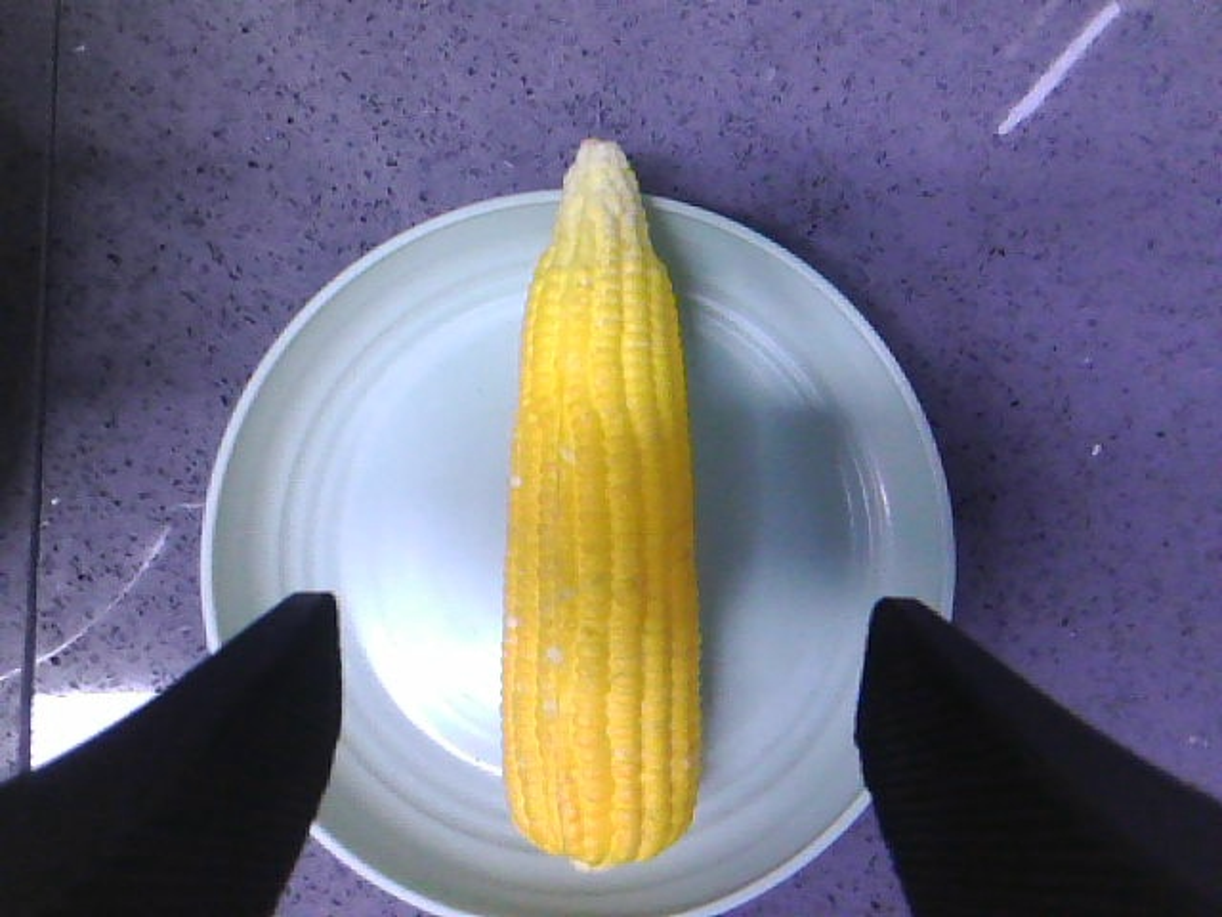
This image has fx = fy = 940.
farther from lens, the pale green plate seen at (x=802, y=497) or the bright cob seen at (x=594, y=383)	pale green plate
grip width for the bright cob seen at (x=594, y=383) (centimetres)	4.5
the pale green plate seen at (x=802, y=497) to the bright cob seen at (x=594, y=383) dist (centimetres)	7.8
